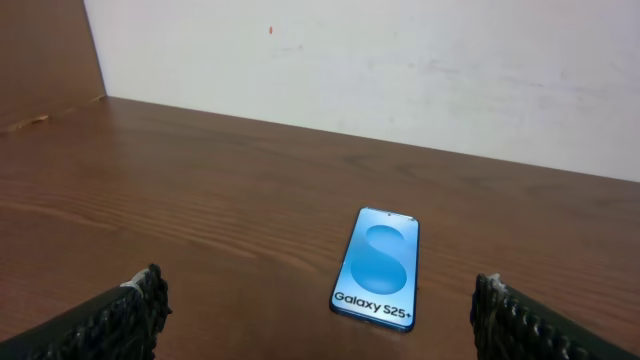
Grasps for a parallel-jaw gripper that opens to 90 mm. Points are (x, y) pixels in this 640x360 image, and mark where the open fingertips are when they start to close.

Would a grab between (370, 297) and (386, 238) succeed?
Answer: No

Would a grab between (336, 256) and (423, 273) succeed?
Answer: Yes

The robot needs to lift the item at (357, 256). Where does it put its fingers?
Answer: [[339, 248], [424, 271]]

